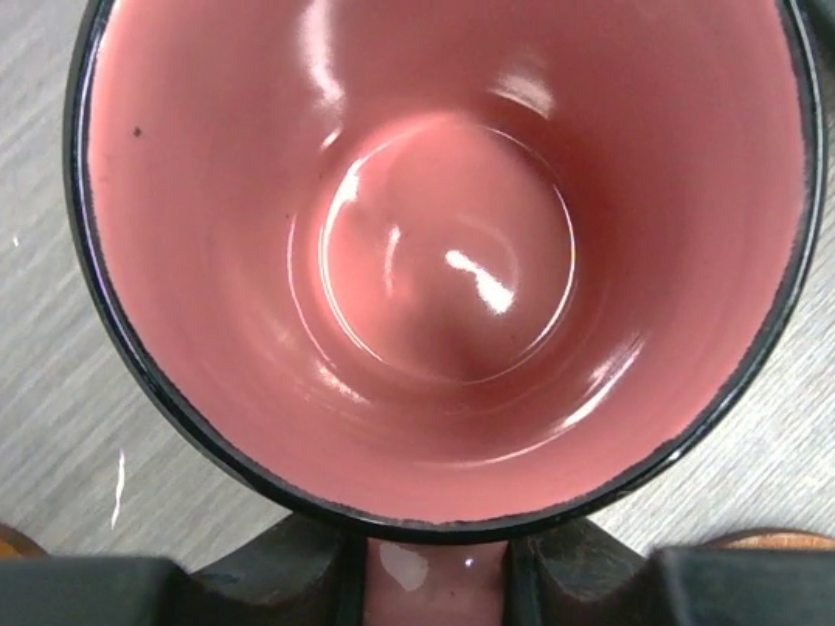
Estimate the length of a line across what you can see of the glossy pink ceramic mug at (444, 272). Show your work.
Real size ~ 8.5 cm
Edge pixels: (86, 272), (803, 272)
Size in pixels = 803 - 86 = 717 px
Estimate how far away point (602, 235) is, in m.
0.12
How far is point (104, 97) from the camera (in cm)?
8.1
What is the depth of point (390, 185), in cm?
12.7
